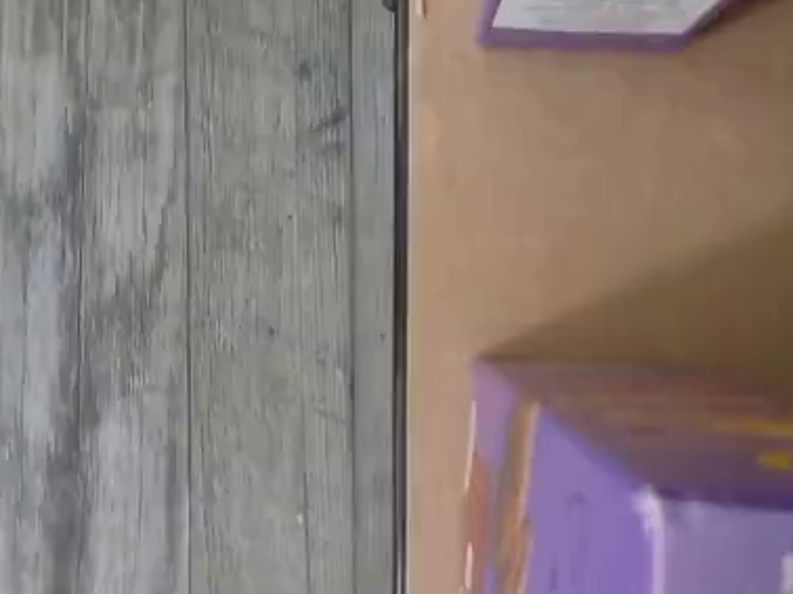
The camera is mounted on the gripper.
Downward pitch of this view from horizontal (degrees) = 87
